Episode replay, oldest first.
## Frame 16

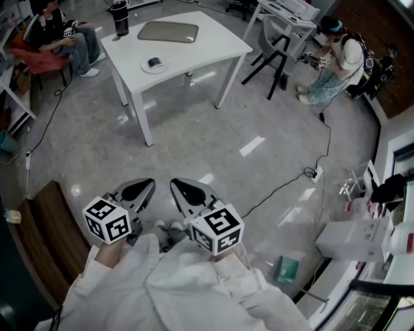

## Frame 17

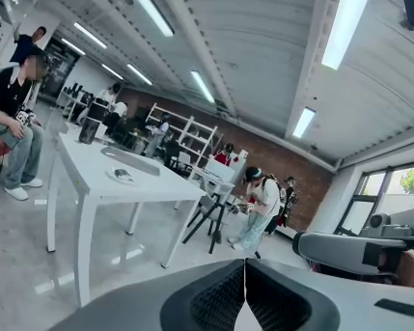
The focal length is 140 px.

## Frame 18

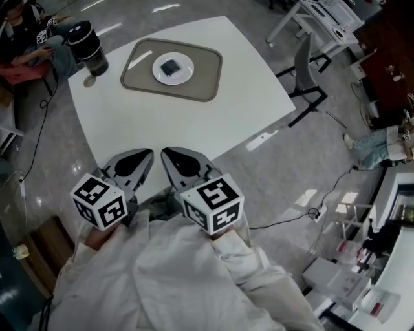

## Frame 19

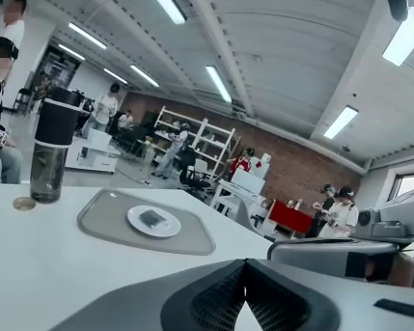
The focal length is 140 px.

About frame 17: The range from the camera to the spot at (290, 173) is 3.89 metres.
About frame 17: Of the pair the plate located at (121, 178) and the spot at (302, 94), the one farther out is the spot at (302, 94).
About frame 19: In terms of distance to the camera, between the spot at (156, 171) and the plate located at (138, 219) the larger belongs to the spot at (156, 171).
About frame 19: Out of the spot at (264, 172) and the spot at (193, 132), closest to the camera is the spot at (264, 172).
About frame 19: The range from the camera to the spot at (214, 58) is 2.85 metres.
